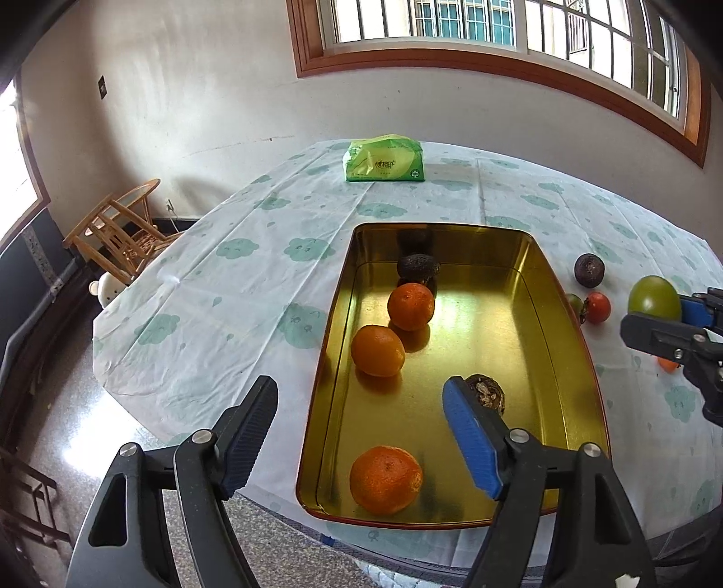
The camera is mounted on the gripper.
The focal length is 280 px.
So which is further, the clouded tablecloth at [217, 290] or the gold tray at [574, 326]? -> clouded tablecloth
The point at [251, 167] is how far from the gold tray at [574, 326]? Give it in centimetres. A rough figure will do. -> 136
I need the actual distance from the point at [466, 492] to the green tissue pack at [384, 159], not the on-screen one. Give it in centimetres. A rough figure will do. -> 45
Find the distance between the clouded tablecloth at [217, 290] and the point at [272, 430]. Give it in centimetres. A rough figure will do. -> 18
